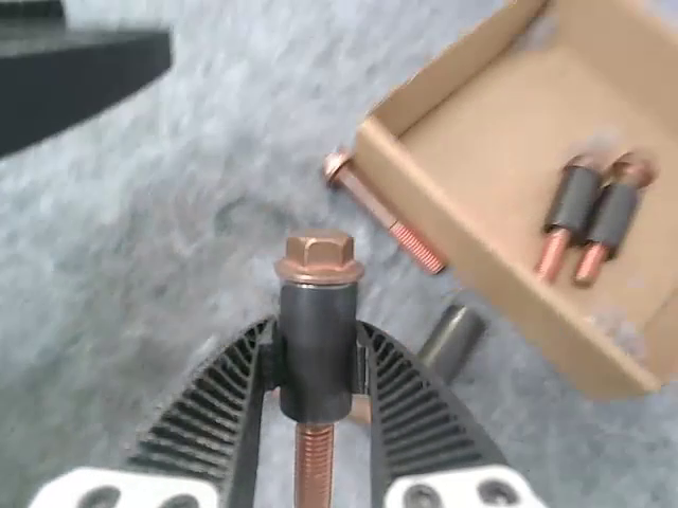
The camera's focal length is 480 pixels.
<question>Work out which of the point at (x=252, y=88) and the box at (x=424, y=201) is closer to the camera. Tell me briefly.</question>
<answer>It looks like the box at (x=424, y=201) is nearer.</answer>
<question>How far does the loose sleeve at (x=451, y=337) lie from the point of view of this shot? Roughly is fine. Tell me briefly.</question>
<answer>It's 0.21m away.</answer>
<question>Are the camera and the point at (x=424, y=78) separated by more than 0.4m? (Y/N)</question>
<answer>N</answer>
